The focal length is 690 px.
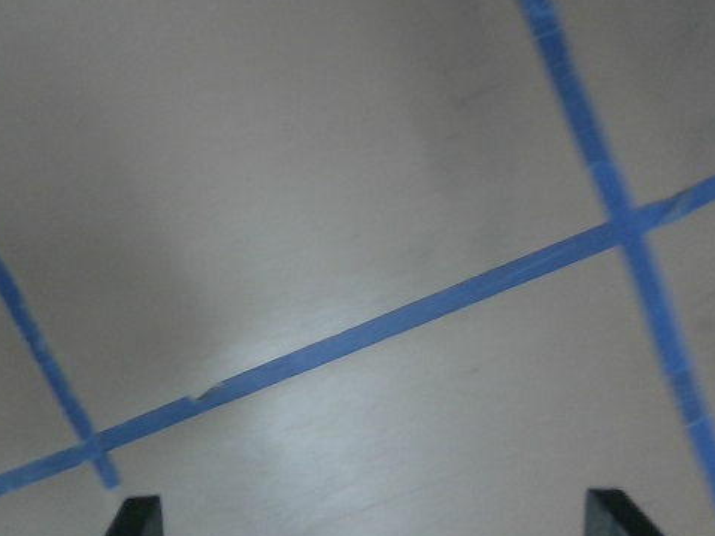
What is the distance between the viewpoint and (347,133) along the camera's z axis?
27.0 cm

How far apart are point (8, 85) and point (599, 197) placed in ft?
0.787

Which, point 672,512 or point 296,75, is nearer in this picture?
point 296,75

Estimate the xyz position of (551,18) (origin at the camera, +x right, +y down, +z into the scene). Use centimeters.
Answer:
(6.9, -8.9, 25.2)

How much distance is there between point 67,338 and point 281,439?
4.16 inches

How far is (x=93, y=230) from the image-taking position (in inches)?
11.43

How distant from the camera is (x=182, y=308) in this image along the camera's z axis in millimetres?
295

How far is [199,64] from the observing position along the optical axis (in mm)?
268

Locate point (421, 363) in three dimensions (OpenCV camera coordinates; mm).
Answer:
(27, 40, 291)

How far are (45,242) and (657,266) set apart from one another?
250 millimetres

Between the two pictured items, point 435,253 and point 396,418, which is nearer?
point 435,253

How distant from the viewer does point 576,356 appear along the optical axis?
0.930 feet

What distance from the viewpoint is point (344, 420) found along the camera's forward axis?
0.987 ft

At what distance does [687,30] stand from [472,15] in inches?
2.94

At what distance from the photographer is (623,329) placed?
0.279 m

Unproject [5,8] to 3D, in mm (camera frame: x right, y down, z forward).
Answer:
(-141, -104, 270)

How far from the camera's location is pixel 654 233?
0.268 m

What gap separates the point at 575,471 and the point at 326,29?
0.206 m

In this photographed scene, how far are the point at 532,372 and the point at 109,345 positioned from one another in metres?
0.182

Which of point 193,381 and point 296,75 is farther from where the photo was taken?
point 193,381

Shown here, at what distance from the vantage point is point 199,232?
11.25 inches
